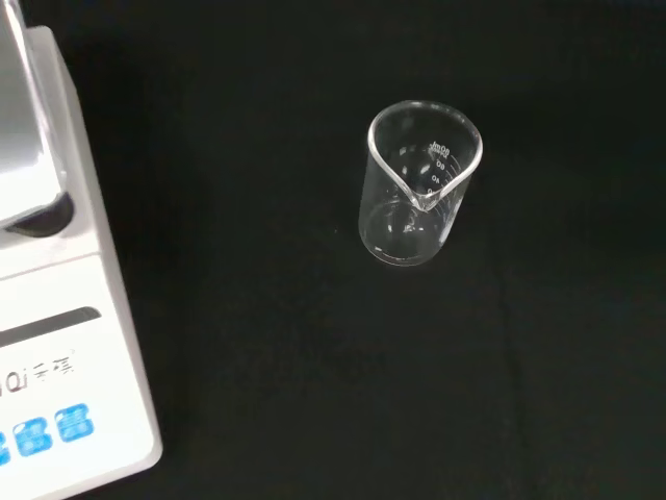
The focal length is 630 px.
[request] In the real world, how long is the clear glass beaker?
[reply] About 86mm
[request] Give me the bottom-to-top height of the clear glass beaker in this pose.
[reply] About 77mm
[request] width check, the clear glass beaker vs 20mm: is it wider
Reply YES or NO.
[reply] YES
